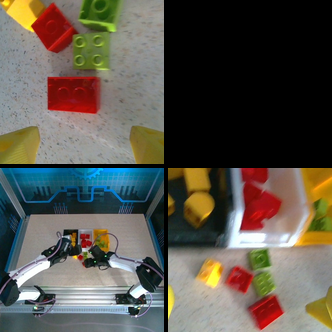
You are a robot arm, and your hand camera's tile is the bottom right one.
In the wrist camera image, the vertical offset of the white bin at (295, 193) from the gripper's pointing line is 0.020m up.
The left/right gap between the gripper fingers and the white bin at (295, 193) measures 0.075m right.
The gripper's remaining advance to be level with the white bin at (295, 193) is 0.195m.
